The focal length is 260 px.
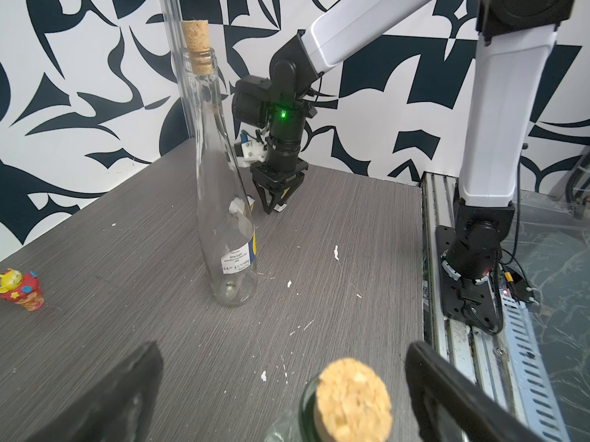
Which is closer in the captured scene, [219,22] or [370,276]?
[370,276]

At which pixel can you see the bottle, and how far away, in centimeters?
(222, 190), 28.8 centimeters

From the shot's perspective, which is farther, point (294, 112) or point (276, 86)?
point (294, 112)

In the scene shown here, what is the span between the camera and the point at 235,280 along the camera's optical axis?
356 mm

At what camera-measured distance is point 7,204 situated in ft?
1.43

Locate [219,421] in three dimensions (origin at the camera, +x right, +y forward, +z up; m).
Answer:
(-0.087, 0.297, -0.215)

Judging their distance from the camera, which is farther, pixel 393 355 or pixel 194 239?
pixel 194 239

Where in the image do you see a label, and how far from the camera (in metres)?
(238, 259), 0.333 metres

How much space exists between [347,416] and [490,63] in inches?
13.52

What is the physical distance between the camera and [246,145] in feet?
1.57

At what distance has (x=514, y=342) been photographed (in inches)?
15.25

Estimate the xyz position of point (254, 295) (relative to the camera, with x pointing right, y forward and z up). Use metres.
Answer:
(-0.066, 0.415, -0.112)

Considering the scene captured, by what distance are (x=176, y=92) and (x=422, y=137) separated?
711 millimetres

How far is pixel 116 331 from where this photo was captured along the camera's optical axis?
0.36 m

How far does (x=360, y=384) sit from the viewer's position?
0.272ft

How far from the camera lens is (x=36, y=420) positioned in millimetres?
282

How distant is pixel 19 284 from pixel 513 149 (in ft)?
2.18

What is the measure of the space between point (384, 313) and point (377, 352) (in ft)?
0.20

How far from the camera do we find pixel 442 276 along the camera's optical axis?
454 millimetres
